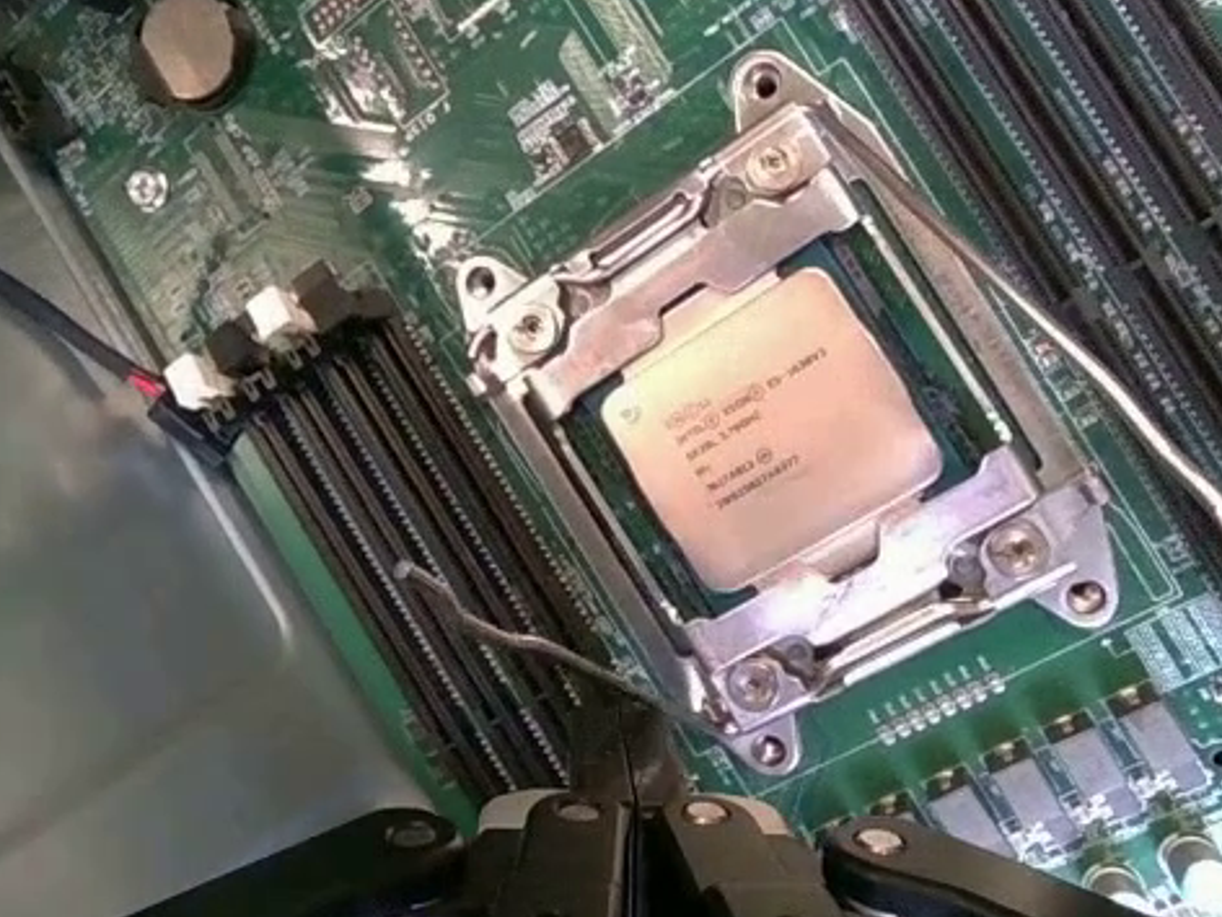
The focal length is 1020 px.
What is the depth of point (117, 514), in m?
0.171
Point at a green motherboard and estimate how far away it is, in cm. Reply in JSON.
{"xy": [500, 34], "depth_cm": 17.3}
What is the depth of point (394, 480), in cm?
18.7
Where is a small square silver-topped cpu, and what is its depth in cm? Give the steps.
Position in the image: (772, 431)
Edge pixels: (654, 505), (886, 359)
Span in pixels = √((886 - 654)² + (505 - 359)²) = 274 px
Physical span ≈ 4.3 cm
Distance from the camera = focal length · physical span / span in pixels = 1020 · 4.3 / 274 = 16.0 cm
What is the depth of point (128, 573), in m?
0.166
